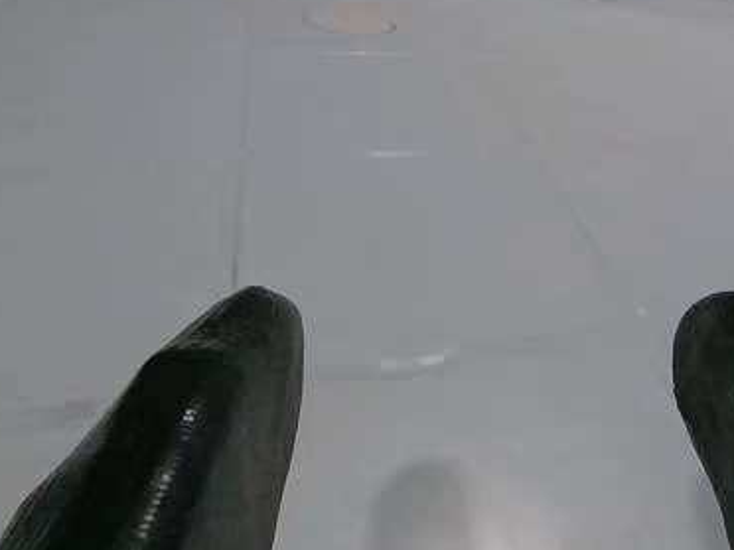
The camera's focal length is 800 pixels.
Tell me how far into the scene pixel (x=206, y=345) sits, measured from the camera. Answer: Approx. 81 millimetres.
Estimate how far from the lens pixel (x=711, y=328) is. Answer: Approx. 94 millimetres.
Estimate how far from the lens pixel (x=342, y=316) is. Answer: Approx. 195 millimetres.
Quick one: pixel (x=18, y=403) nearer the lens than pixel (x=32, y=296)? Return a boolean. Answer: True
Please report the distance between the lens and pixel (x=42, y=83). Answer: Approx. 304 millimetres.
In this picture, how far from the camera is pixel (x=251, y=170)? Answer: Approx. 257 millimetres.
